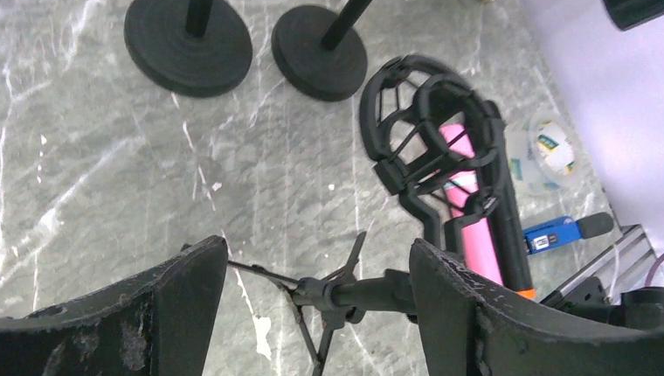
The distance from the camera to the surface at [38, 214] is 0.264 meters.
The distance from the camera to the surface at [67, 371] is 0.060 meters.
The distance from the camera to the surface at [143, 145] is 0.309 meters.
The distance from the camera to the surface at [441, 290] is 0.104 meters.
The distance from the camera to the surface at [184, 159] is 0.321 meters.
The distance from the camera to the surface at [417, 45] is 0.495 meters.
